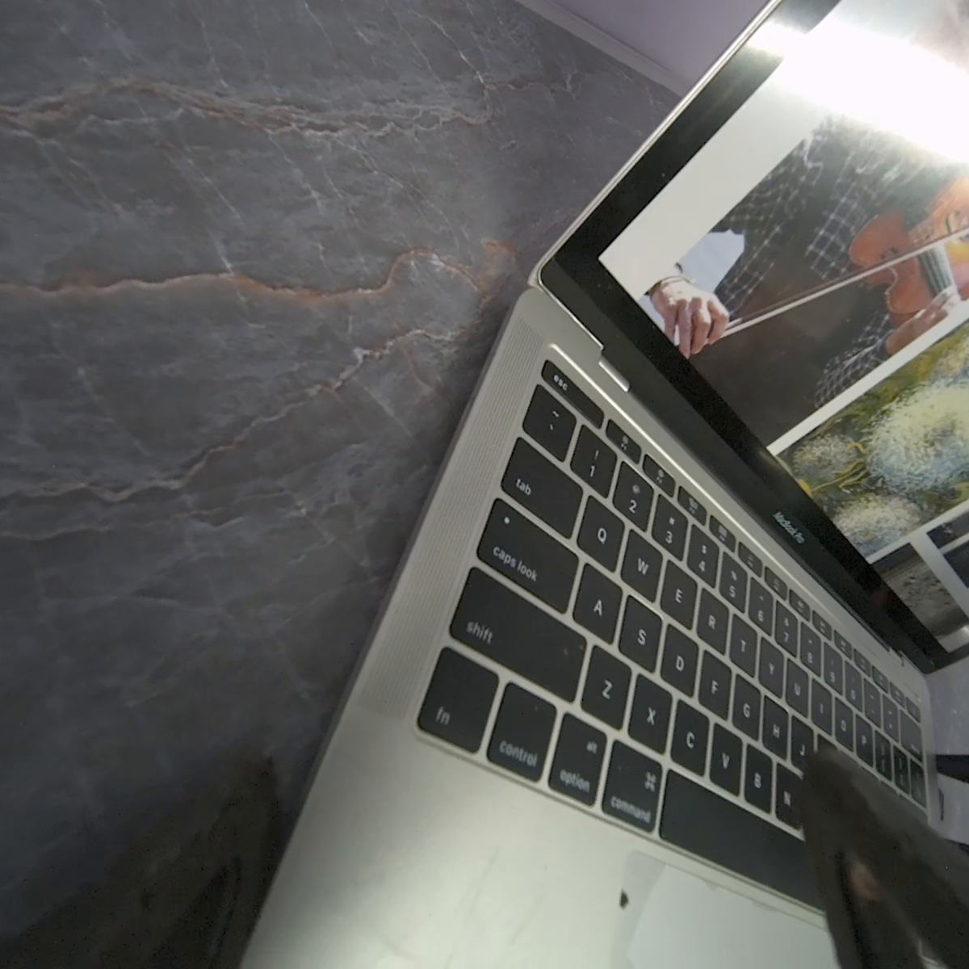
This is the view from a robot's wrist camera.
<question>Along the gripper's axis, how far is the silver-grey laptop at pixel column 639, row 627 ahead of the jaws? Round it.</question>
<answer>Roughly 6cm.</answer>
<question>Is the silver-grey laptop at pixel column 639, row 627 located on the left relative to the gripper in this image?</question>
<answer>No.</answer>
